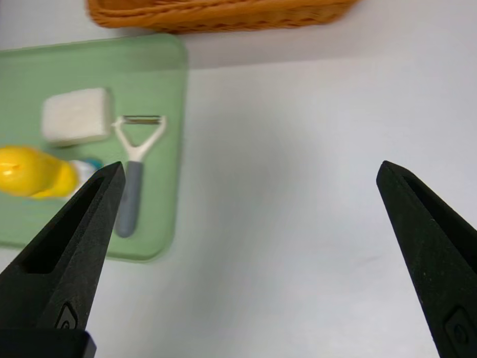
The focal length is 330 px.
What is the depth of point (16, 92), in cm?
45.4
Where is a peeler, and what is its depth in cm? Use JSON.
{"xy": [128, 209], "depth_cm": 36.5}
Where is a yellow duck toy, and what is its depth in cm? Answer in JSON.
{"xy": [24, 172], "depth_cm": 30.2}
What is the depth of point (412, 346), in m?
0.293
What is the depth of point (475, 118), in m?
0.306
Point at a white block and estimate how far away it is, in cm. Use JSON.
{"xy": [76, 117], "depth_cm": 38.8}
